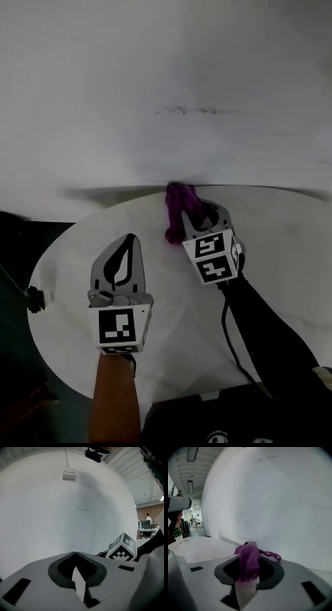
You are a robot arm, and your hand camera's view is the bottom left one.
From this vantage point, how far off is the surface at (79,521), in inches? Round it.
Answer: 10 inches.
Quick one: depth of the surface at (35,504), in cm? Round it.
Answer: 16 centimeters.
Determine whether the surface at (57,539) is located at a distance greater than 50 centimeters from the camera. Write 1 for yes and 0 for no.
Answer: 0
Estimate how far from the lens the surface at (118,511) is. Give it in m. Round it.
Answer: 0.43 meters.
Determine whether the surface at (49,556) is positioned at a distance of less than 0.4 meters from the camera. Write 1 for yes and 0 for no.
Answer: 1
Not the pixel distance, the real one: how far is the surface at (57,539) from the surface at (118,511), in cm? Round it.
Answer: 59 centimeters.
